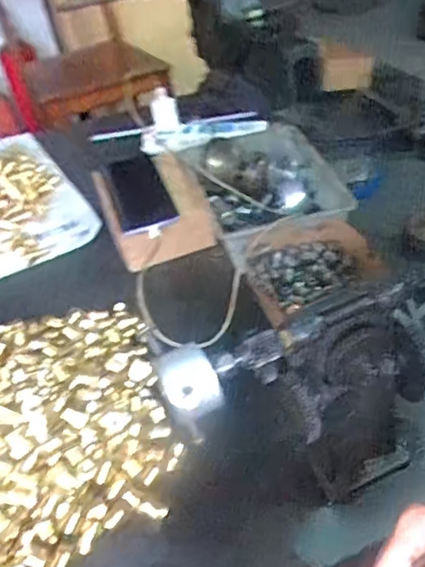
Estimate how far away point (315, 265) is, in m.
0.655
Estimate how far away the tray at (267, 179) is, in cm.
78.6
